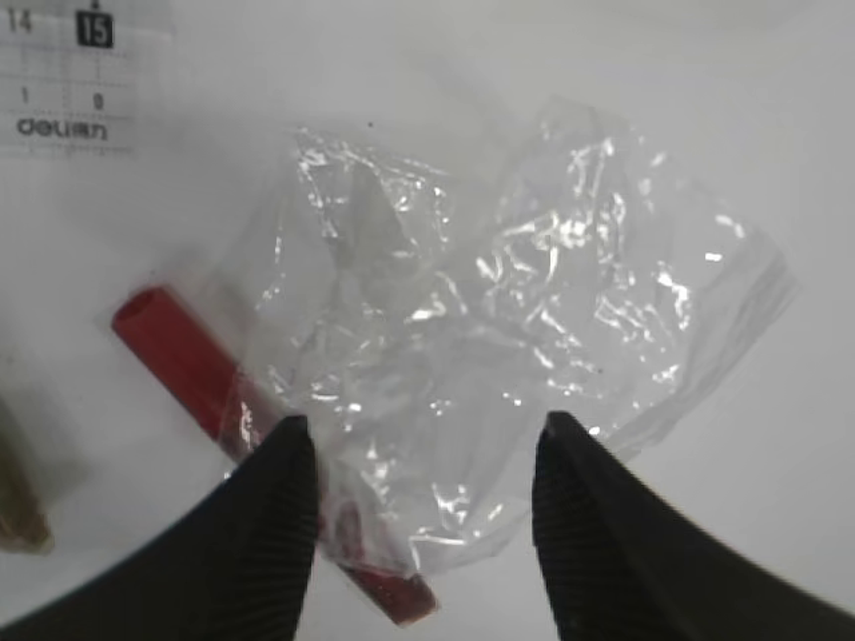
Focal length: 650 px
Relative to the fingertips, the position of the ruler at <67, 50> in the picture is higher.
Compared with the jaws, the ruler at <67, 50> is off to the left.
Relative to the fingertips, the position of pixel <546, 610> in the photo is lower.
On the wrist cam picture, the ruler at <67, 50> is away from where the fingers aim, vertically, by 6.6 centimeters up.
